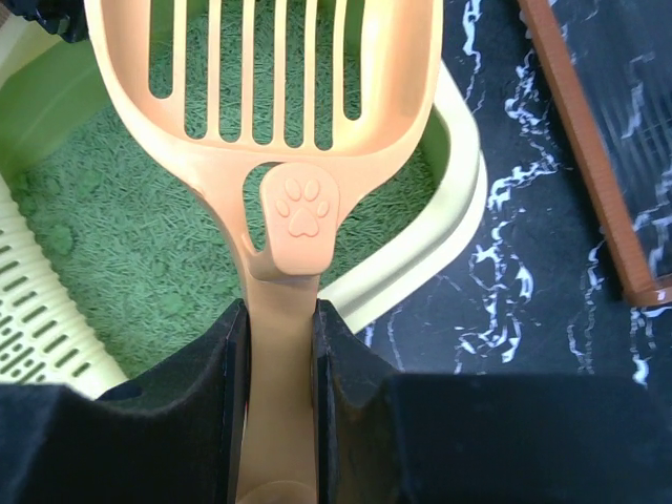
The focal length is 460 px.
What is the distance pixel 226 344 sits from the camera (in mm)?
102

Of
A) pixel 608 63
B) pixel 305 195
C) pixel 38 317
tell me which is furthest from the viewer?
pixel 608 63

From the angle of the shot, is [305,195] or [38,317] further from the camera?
[38,317]

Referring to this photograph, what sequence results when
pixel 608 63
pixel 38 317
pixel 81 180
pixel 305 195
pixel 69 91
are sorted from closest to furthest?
pixel 305 195
pixel 38 317
pixel 69 91
pixel 81 180
pixel 608 63

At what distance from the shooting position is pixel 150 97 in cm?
12.4

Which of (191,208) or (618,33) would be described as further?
(618,33)

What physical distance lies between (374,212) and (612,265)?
0.669 feet

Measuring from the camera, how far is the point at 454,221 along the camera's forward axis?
9.19 inches

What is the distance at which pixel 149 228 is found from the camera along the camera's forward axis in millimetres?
353

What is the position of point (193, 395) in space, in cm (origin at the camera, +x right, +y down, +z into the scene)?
(-2.3, 2.3, 7.1)

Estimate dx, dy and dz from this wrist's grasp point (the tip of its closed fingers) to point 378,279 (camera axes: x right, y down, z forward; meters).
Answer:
(0.039, -0.005, 0.088)

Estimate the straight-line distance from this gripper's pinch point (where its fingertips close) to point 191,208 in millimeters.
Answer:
233

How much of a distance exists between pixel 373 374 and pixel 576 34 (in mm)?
414

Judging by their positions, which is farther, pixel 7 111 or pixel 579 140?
pixel 579 140

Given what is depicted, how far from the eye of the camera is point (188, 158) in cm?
11.6

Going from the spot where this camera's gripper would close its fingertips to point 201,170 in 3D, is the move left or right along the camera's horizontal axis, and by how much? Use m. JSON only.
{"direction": "left", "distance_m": 0.017}

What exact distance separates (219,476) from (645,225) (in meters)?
0.406

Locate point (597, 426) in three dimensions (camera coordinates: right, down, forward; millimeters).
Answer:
(19, 12, 33)

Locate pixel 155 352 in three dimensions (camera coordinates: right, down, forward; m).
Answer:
(-0.141, 0.078, 0.346)

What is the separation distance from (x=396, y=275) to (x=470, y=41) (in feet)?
0.816

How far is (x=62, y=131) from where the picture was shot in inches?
14.06

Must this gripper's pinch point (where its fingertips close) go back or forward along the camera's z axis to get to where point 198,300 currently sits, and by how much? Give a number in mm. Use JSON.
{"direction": "forward", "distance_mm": 203}

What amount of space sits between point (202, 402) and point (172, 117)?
0.087 m

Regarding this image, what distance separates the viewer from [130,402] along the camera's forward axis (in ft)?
0.218

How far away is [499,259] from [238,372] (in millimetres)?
312

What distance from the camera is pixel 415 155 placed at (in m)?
0.341

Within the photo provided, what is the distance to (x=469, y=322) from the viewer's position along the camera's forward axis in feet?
1.237
